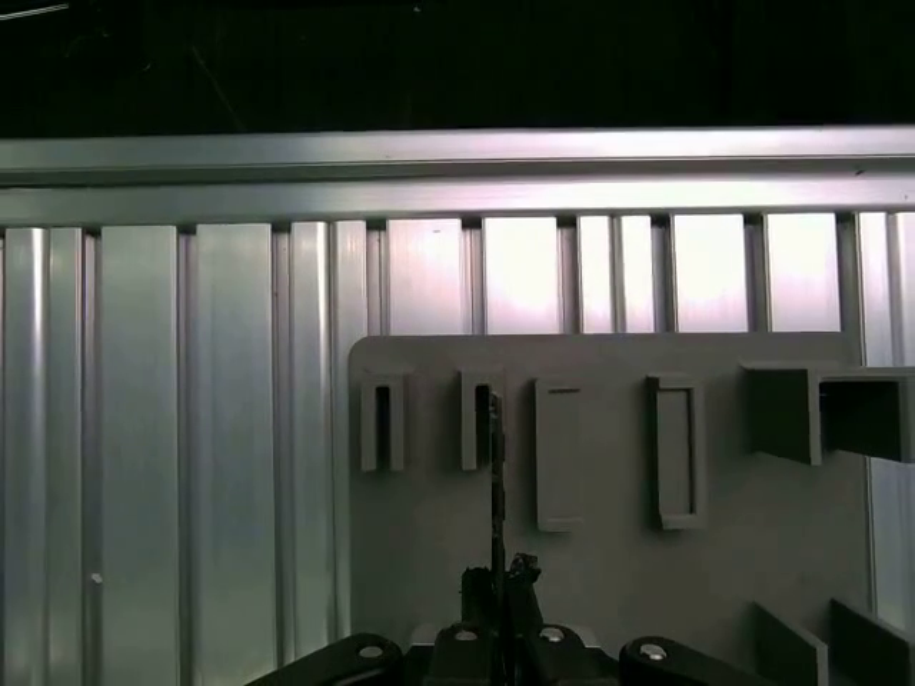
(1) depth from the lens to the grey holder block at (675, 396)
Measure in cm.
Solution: 22.0cm
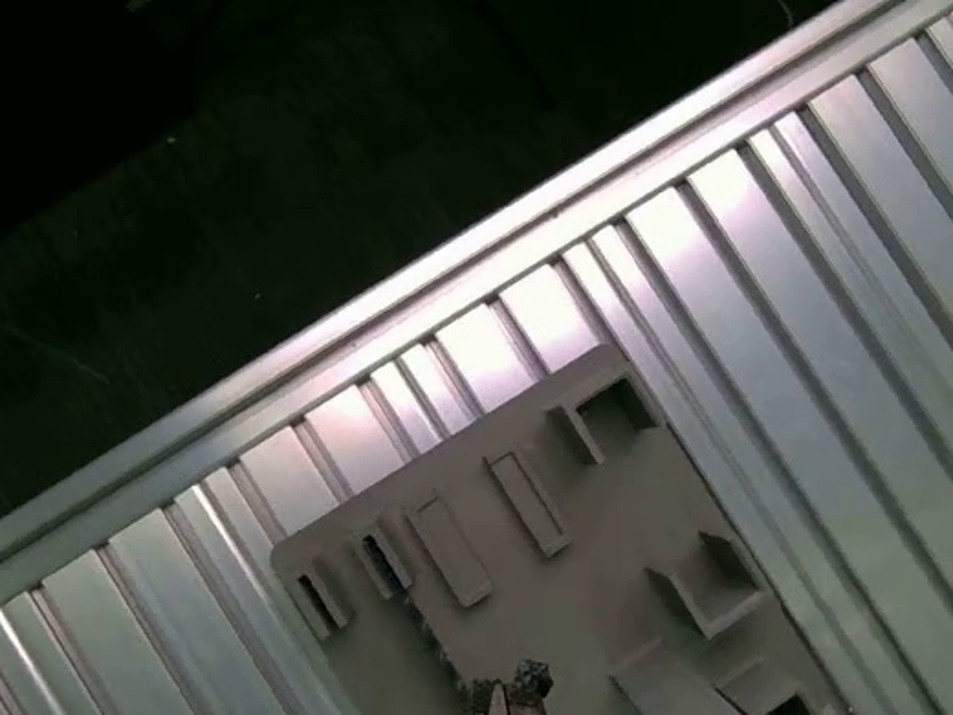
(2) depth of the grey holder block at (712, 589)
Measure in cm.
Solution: 36.1cm
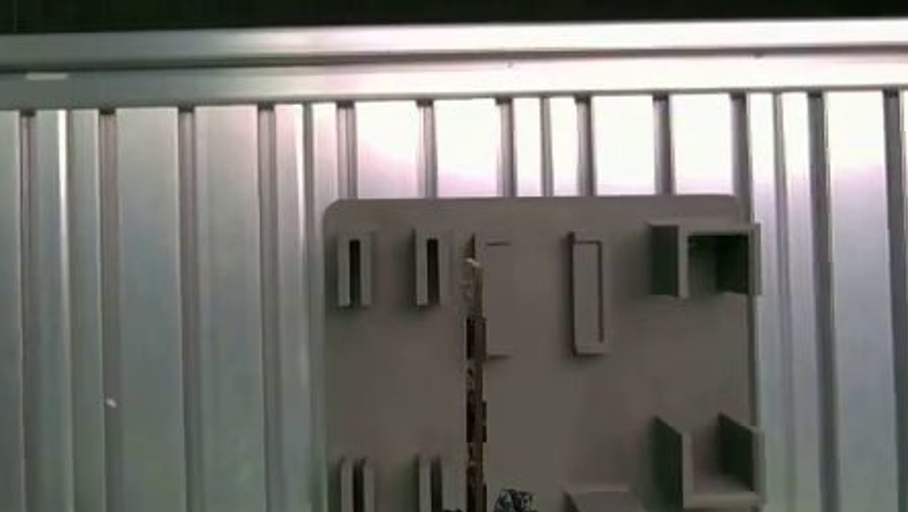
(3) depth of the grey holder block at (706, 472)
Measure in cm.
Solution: 38.9cm
